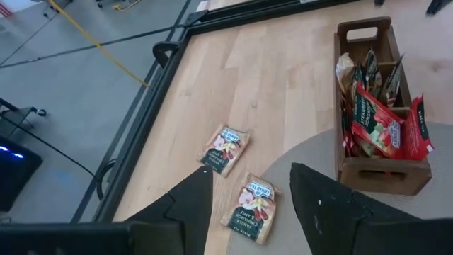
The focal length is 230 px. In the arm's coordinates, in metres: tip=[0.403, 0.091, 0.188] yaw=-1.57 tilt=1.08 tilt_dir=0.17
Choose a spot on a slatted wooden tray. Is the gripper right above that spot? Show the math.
Slatted wooden tray: pixel (382, 166)
Spot straight below the gripper: below the picture
Gap right in the picture ≈ 0.098 m
Gap up in the picture ≈ 0.053 m
Picture right, in the arm's axes = (cos(yaw), sin(yaw)) = (cos(-1.57), sin(-1.57)) = (0.001, -1.000)
Picture up, in the arm's axes = (-sin(yaw), cos(yaw)) = (1.000, 0.001)
Move = gap right × picture right + gap up × picture up = 0.098 × (0.001, -1.000) + 0.053 × (1.000, 0.001) = (0.053, -0.098) m
New position = tip + move = (0.403, 0.091) + (0.053, -0.098) = (0.456, -0.007) m
Length of the move = √(0.053² + (-0.098)²) = 0.111 m
Lined up (within 0.02 m)? 0.111 ≥ 0.02, so no
